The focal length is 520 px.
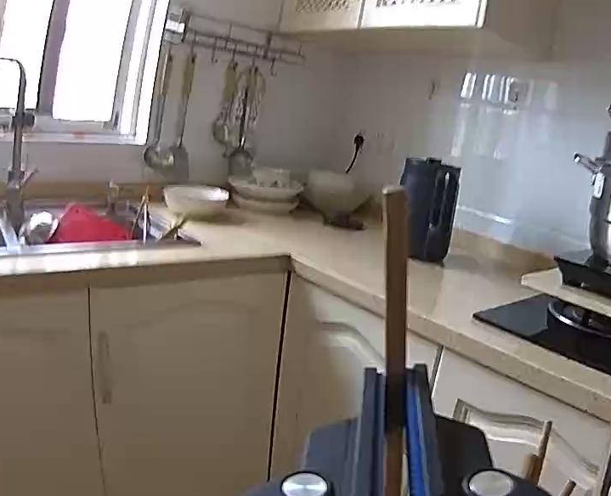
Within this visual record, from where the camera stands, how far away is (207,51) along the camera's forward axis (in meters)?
1.463

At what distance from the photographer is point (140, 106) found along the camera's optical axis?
1.440 m

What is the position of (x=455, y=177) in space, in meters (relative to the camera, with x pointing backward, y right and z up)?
(-1.162, 0.342, 0.165)

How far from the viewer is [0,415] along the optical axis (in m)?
0.784

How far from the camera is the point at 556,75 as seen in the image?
3.936ft

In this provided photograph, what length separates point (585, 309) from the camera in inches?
32.26

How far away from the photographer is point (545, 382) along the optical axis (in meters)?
0.670

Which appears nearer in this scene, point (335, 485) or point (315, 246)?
point (335, 485)

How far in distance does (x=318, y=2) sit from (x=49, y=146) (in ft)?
2.842

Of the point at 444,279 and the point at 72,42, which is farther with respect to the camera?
the point at 72,42

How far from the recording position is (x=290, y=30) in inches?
60.84

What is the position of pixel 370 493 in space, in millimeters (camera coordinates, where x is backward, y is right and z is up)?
(-80, 10, -41)

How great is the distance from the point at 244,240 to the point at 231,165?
0.530 m

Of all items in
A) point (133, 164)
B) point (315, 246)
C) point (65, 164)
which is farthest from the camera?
point (133, 164)

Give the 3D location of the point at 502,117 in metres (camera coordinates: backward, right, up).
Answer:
(-1.346, 0.539, 0.366)

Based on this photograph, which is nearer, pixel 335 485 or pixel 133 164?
pixel 335 485

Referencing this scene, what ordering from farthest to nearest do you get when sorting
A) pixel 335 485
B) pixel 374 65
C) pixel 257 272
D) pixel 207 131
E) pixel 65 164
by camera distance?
pixel 374 65 > pixel 207 131 > pixel 65 164 > pixel 257 272 > pixel 335 485

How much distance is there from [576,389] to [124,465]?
86.8 centimetres

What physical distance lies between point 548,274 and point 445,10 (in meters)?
0.653

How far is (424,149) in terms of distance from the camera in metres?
1.572

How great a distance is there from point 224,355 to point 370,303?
344mm

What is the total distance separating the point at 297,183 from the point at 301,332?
0.585 metres

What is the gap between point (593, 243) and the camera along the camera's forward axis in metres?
0.830
